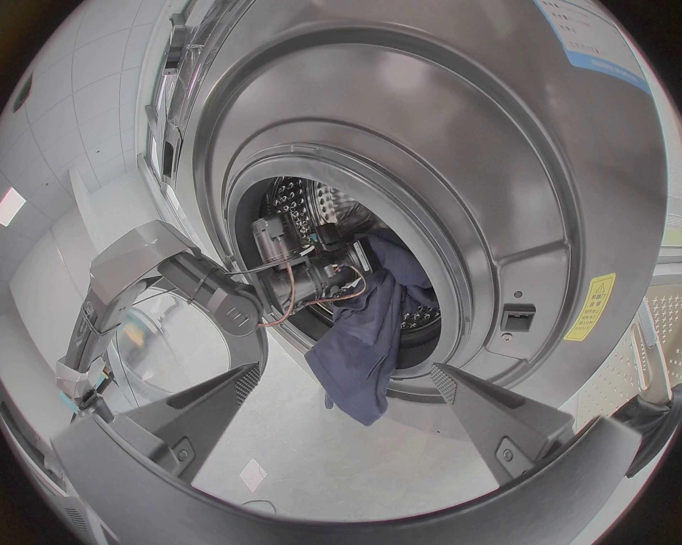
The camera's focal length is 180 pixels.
Between the surface at (434,423) and the surface at (461,230), the one that lies farther from the camera is the surface at (434,423).
Taking depth into account, the surface at (218,182) and the surface at (434,423) are 552 mm apart.
The surface at (501,365) lies at roughly 121 mm from the camera.
From where the picture was taken, the surface at (504,336) is about 105 mm away.
